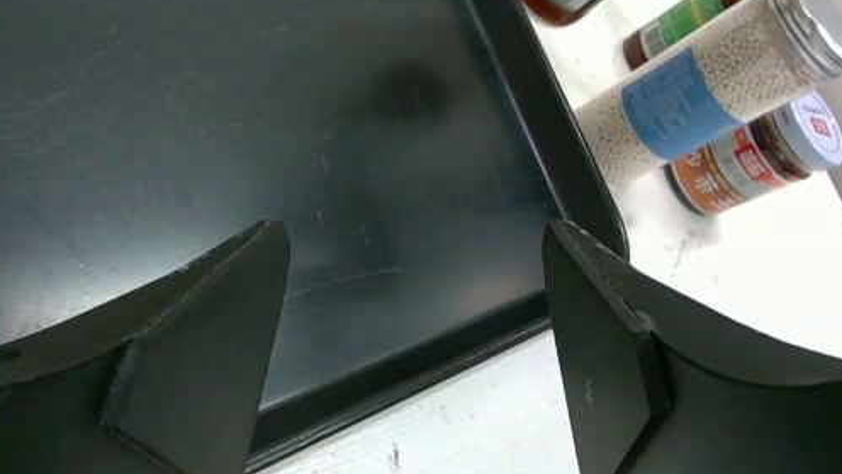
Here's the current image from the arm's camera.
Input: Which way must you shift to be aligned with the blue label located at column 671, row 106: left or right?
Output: right
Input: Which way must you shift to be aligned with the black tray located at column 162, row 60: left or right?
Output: left
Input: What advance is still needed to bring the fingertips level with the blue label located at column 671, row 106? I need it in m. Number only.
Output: 0.173
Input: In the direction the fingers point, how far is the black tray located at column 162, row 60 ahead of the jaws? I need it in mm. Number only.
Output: 122
